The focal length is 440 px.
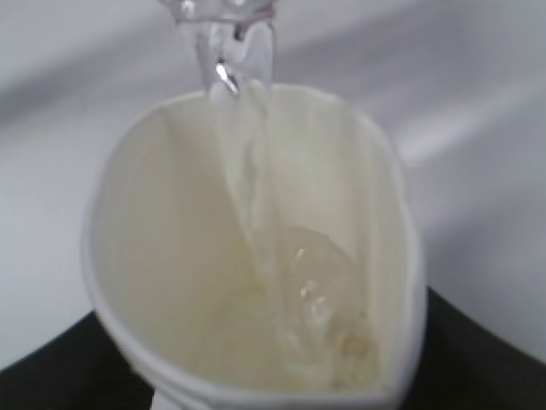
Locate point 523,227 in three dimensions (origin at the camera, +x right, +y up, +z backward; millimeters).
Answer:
(117, -11, -208)

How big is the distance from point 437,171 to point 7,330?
25.1 centimetres

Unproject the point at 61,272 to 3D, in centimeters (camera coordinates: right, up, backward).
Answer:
(-12.5, -4.0, -26.4)

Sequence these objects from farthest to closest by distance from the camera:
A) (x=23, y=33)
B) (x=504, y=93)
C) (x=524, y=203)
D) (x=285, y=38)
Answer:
1. (x=23, y=33)
2. (x=285, y=38)
3. (x=504, y=93)
4. (x=524, y=203)

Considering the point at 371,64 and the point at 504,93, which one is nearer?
the point at 504,93

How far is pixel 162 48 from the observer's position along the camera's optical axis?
15.75 inches

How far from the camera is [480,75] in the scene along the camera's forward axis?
0.902 ft

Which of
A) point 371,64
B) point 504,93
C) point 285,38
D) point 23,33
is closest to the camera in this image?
point 504,93

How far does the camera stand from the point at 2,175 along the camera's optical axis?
1.113ft

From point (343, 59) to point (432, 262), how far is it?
176 mm

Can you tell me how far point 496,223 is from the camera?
21.3 centimetres

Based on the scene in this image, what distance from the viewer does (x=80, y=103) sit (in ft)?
1.232

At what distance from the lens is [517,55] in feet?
0.911

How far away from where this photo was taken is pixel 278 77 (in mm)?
329

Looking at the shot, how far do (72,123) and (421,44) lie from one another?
0.276 metres

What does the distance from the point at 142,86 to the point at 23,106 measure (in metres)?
0.117

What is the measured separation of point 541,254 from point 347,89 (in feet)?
0.519

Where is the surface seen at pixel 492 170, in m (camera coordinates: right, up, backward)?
(0.114, 0.018, -0.231)

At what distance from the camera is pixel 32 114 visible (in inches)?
15.10

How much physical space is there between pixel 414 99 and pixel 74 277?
232 millimetres

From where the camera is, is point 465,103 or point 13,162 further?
point 13,162

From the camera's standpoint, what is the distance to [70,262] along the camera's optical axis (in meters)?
0.267

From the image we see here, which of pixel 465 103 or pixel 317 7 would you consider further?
pixel 317 7
